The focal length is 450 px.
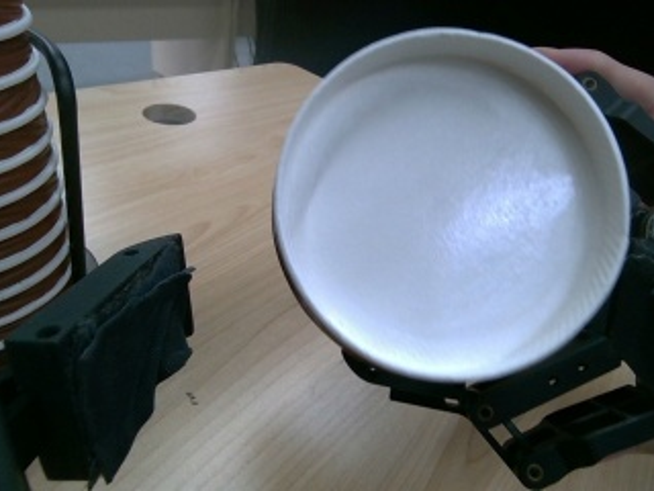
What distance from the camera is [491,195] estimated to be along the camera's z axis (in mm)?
89

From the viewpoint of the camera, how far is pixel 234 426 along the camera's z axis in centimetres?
20.5

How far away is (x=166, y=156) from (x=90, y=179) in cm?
6.4

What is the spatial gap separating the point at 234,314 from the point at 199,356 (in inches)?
1.35

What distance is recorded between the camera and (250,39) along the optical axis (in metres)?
1.799

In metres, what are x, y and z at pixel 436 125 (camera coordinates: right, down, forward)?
(0.023, -0.025, 0.090)

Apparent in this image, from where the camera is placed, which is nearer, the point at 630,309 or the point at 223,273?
the point at 630,309

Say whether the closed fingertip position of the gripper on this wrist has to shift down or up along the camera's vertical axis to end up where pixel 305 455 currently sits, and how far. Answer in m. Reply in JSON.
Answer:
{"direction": "down", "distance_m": 0.086}

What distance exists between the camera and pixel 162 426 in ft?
0.657

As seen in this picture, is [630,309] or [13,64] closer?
[630,309]

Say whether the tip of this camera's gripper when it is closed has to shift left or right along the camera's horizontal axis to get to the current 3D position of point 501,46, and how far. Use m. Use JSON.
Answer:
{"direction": "right", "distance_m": 0.017}

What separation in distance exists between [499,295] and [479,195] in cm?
2.1

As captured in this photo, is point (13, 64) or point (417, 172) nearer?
point (417, 172)

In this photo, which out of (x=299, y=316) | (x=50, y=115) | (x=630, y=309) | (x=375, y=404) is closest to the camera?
(x=630, y=309)

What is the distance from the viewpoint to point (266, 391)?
8.74 inches

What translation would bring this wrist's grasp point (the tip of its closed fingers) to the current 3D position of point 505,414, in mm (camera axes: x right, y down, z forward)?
(40, 46, 25)

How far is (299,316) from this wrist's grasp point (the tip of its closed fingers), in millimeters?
159

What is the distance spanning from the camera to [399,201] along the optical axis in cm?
9.1

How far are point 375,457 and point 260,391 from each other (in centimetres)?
6.3

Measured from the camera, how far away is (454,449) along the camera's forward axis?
0.693 feet

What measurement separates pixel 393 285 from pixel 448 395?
7.1 centimetres

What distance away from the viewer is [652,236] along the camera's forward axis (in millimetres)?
133

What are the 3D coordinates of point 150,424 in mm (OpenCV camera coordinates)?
(-78, 79, 200)

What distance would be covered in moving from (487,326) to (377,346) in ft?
0.074

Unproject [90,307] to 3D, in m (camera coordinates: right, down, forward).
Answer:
(-0.035, 0.009, 0.067)

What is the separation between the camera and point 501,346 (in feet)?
0.274

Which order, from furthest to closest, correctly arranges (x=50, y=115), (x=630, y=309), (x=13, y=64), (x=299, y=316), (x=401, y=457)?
(x=50, y=115)
(x=299, y=316)
(x=401, y=457)
(x=13, y=64)
(x=630, y=309)
